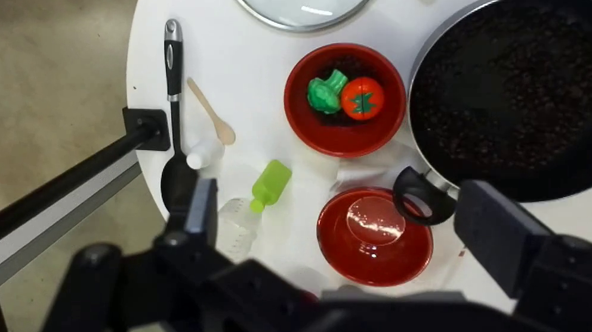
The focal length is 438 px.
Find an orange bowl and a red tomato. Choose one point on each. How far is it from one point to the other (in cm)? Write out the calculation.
Orange bowl: at (348, 144), depth: about 63.3 cm
Red tomato: at (362, 97), depth: about 58.6 cm
Offset in the image plane: about 6.3 cm
Depth offset = 63.3 - 58.6 = 4.7 cm
Total distance = sqrt(offset in the image plane^2 + depth offset^2) = sqrt(6.3^2 + 4.7^2) = 7.9 cm
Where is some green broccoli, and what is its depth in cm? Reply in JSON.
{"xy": [325, 94], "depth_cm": 61.1}
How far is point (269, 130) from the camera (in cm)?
71.5
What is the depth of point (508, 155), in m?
0.602
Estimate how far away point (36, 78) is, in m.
1.808
